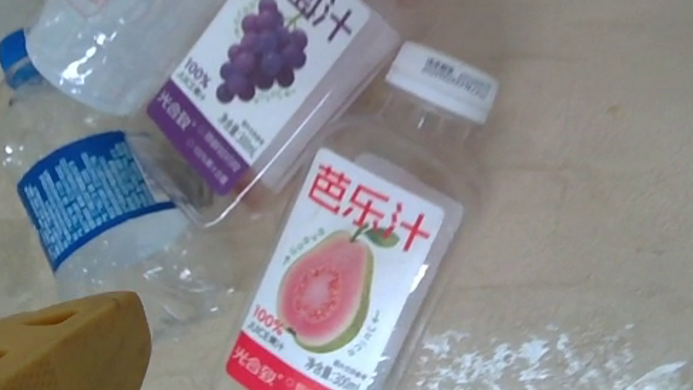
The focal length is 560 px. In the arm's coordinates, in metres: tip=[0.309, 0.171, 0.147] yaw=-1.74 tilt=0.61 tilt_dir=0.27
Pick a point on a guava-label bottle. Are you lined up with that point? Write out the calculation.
Guava-label bottle: pixel (356, 309)
Spot straight below the gripper: (524, 230)
Offset right in the image: about -0.052 m
Offset up in the image: about -0.024 m
Image right, in the arm's axes = (cos(yaw), sin(yaw)) = (cos(-1.74), sin(-1.74)) = (-0.168, -0.986)
Image up, in the arm's axes = (-sin(yaw), cos(yaw)) = (0.986, -0.168)
Move = offset right * image right + offset up * image up = -0.052 * (-0.168, -0.986) + (-0.024) * (0.986, -0.168) = (-0.015, 0.055) m
New position = tip + move = (0.309, 0.171) + (-0.015, 0.055) = (0.294, 0.226) m
Length of the move = sqrt((-0.015)^2 + 0.055^2) = 0.057 m
Lined up (within 0.02 m)? 0.057 >= 0.02, so no
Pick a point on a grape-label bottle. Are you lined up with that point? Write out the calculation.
Grape-label bottle: pixel (276, 53)
Spot straight below the gripper: (524, 230)
Offset right in the image: about -0.087 m
Offset up in the image: about 0.067 m
Image right, in the arm's axes = (cos(yaw), sin(yaw)) = (cos(-1.74), sin(-1.74)) = (-0.168, -0.986)
Image up, in the arm's axes = (-sin(yaw), cos(yaw)) = (0.986, -0.168)
Move = offset right * image right + offset up * image up = -0.087 * (-0.168, -0.986) + 0.067 * (0.986, -0.168) = (0.081, 0.075) m
New position = tip + move = (0.309, 0.171) + (0.081, 0.075) = (0.390, 0.246) m
Length of the move = sqrt(0.081^2 + 0.075^2) = 0.110 m
Lined up (within 0.02 m)? 0.110 >= 0.02, so no
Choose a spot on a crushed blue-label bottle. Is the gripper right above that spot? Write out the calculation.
Crushed blue-label bottle: pixel (91, 199)
Spot straight below the gripper: (524, 230)
Offset right in the image: about -0.160 m
Offset up in the image: about 0.011 m
Image right, in the arm's axes = (cos(yaw), sin(yaw)) = (cos(-1.74), sin(-1.74)) = (-0.168, -0.986)
Image up, in the arm's axes = (-sin(yaw), cos(yaw)) = (0.986, -0.168)
Move = offset right * image right + offset up * image up = -0.160 * (-0.168, -0.986) + 0.011 * (0.986, -0.168) = (0.038, 0.156) m
New position = tip + move = (0.309, 0.171) + (0.038, 0.156) = (0.347, 0.327) m
Length of the move = sqrt(0.038^2 + 0.156^2) = 0.161 m
Lined up (within 0.02 m)? 0.161 >= 0.02, so no
